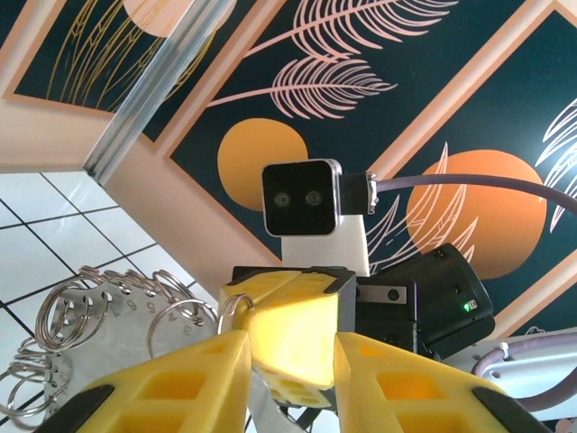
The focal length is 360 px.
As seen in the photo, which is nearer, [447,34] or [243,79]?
[447,34]

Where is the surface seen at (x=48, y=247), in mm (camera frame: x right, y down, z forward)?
(-318, 39, 471)

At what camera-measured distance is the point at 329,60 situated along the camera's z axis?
0.628m

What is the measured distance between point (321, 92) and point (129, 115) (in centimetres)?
37.2

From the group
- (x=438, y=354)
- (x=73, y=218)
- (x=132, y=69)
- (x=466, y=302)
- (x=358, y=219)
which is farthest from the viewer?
(x=132, y=69)

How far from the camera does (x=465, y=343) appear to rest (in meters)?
0.250

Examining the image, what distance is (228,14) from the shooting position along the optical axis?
0.647 metres

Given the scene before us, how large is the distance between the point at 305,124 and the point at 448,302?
0.485 m

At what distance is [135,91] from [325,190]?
2.001 feet

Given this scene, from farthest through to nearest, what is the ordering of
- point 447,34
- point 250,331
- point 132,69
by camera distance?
point 132,69 > point 447,34 > point 250,331

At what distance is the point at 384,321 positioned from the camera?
0.183 metres

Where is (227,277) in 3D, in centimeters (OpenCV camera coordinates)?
(-12.0, 11.9, 72.5)

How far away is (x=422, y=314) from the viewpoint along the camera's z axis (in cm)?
23.7

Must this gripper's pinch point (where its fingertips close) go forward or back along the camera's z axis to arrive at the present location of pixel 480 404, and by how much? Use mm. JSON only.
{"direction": "back", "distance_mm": 35}

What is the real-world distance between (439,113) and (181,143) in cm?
48.2

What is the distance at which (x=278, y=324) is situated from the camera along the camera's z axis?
11.9cm

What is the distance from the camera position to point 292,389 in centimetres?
13.1

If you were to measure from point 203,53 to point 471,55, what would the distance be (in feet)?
1.550

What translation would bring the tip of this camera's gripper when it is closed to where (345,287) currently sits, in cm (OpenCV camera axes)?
(2.3, -0.6, 5.2)

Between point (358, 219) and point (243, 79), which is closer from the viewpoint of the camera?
point (358, 219)

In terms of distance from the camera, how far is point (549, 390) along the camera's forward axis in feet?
0.862

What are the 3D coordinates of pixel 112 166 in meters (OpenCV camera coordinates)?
(-0.362, -0.108, 0.735)

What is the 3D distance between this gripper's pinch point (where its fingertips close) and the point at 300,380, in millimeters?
32

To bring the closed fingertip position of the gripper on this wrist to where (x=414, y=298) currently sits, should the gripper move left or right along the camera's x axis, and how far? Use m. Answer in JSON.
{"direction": "right", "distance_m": 0.065}

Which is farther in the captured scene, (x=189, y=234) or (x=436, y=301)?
(x=189, y=234)

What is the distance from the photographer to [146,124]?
0.713 meters

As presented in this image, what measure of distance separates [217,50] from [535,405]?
680 millimetres
